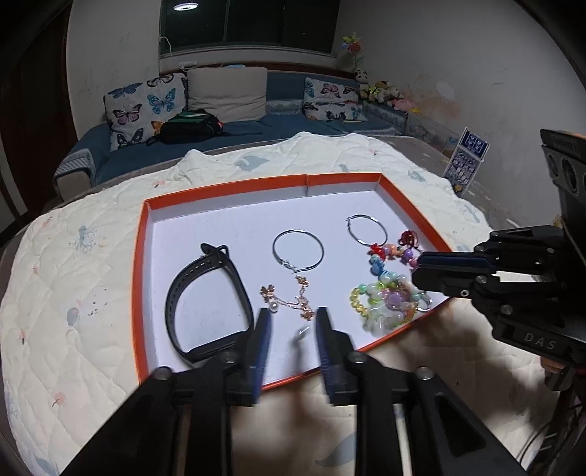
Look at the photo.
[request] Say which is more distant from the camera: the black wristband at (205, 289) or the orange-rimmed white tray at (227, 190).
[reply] the orange-rimmed white tray
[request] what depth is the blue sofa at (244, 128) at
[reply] ~129.7 centimeters
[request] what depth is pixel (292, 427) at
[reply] ~11.6 centimeters
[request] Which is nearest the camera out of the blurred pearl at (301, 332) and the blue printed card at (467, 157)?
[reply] the blurred pearl
